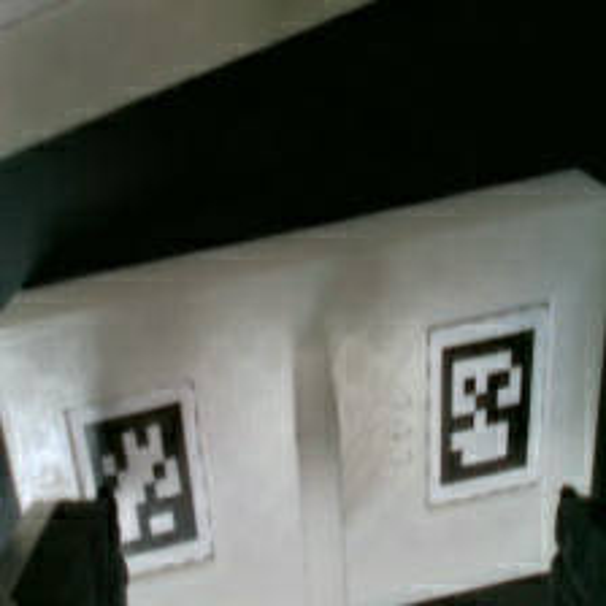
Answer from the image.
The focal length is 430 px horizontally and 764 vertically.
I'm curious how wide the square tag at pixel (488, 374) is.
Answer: 2.5 cm
